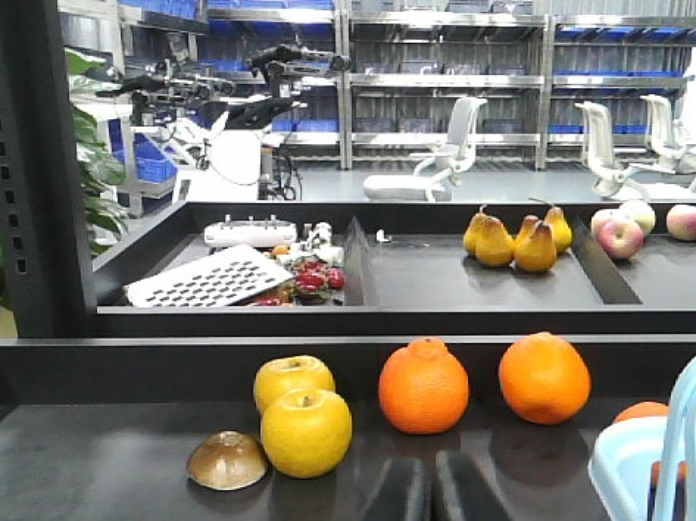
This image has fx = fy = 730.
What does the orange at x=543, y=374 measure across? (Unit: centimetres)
8.7 cm

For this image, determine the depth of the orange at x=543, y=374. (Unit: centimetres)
72.0 cm

